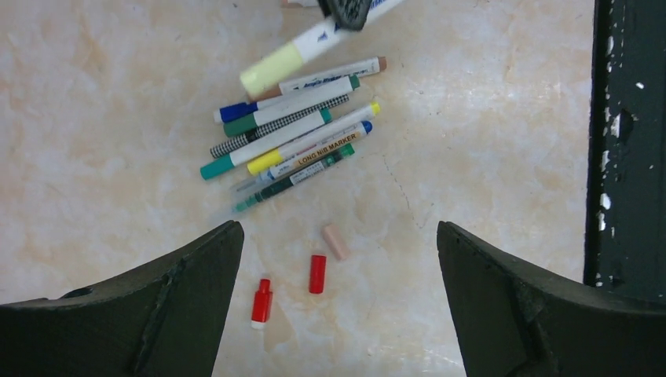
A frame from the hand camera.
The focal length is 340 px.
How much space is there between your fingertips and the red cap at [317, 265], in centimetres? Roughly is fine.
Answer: ~14 cm.
